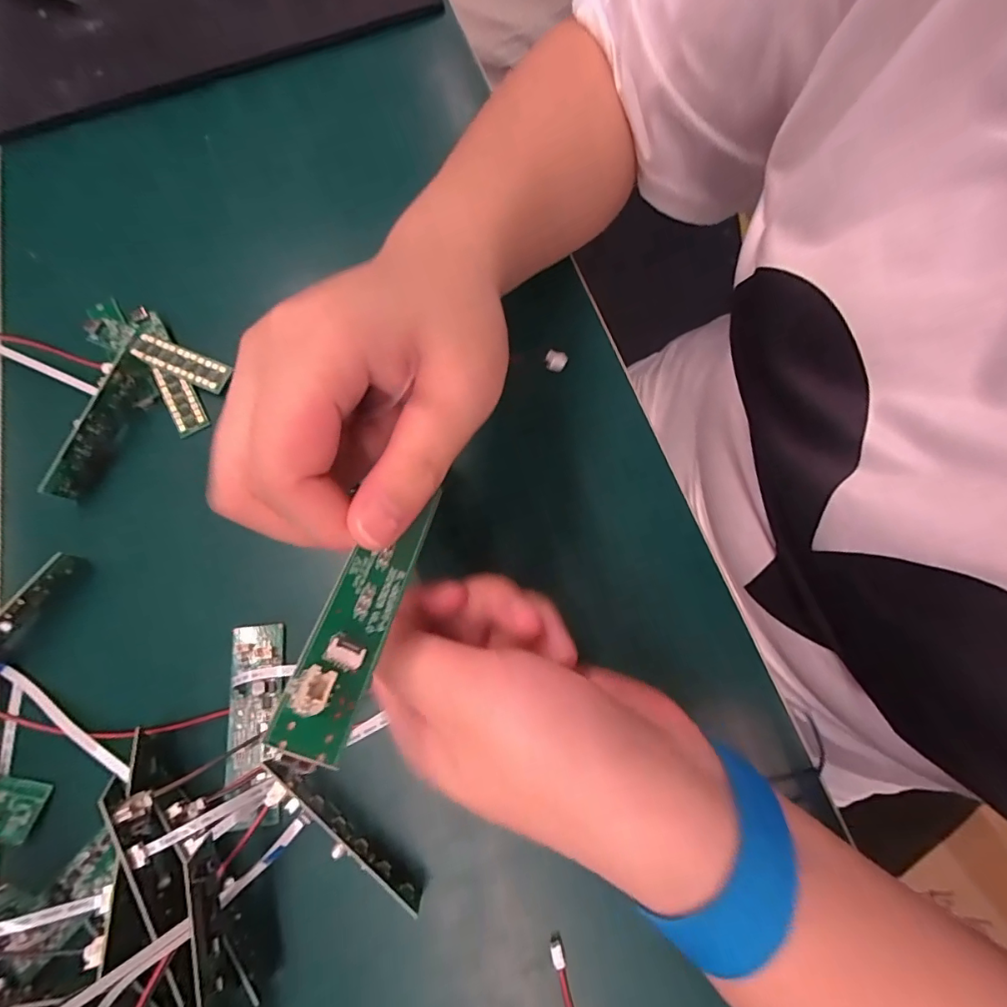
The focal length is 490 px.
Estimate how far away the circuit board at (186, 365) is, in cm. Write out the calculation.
Opposite edges: (132, 342), (228, 383)
Actual span ≈ 6.0 cm
Apparent span = √((228 − 132)² + (383 − 342)²) = 104 px
Distance from the camera = focal length × actual span / apparent span = 490 × 6.0 / 104 = 28.3 cm
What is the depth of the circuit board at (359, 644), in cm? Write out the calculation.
Opposite edges: (438, 490), (327, 767)
Actual span ≈ 7.8 cm
Apparent span = √((438 − 327)² + (767 − 490)²) = 298 px
Distance from the camera = focal length × actual span / apparent span = 490 × 7.8 / 298 = 12.8 cm
